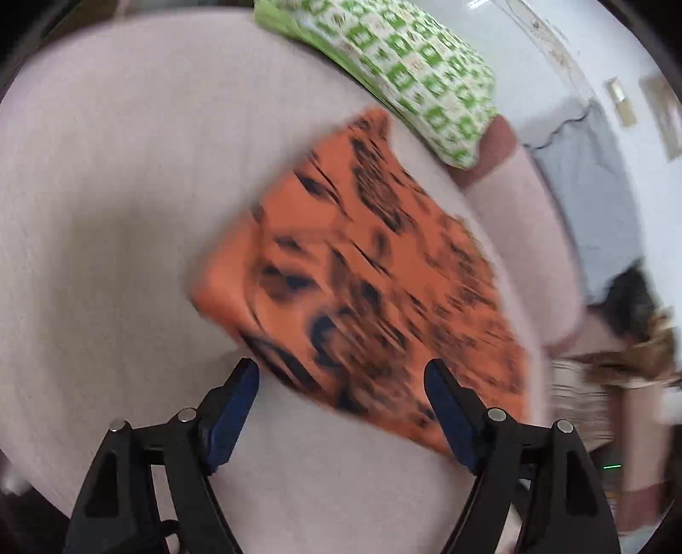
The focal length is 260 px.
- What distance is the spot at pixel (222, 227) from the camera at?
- 13.7 cm
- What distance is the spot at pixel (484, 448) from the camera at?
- 6.0 cm
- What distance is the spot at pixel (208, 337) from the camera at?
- 11.5 cm
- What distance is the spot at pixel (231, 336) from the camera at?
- 12.0 cm
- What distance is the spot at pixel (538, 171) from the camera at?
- 52.5 cm
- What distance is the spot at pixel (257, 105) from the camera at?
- 19.0 cm
